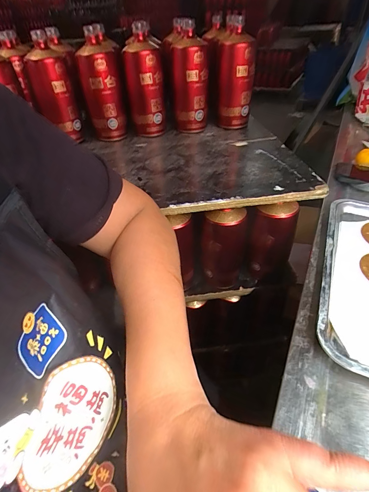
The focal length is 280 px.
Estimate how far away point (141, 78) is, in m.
0.600
